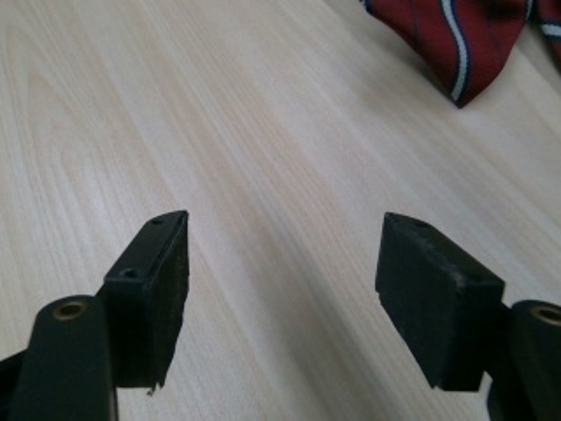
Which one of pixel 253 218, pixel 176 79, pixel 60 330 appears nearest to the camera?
pixel 60 330

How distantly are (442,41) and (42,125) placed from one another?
0.608 ft

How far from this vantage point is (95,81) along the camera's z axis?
18.7 centimetres

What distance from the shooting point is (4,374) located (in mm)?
58

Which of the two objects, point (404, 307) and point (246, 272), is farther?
point (246, 272)

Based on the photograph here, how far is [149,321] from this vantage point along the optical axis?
2.64 inches

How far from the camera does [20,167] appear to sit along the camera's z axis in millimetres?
176

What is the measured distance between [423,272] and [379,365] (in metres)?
0.072

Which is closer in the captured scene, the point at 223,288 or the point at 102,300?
the point at 102,300

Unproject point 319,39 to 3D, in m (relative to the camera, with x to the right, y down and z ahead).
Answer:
(0.018, -0.081, 0.182)

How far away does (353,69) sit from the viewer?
0.176 m

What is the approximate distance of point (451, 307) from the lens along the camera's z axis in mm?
72

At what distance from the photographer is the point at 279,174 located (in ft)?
0.539

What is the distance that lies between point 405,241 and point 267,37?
13.7 cm

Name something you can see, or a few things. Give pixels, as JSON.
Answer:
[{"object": "striped red tie", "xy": [481, 34]}]

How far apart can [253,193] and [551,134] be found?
0.121 meters

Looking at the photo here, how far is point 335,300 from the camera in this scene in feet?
0.483

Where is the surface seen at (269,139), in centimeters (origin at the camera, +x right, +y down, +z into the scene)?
(-0.5, -3.1, 16.9)
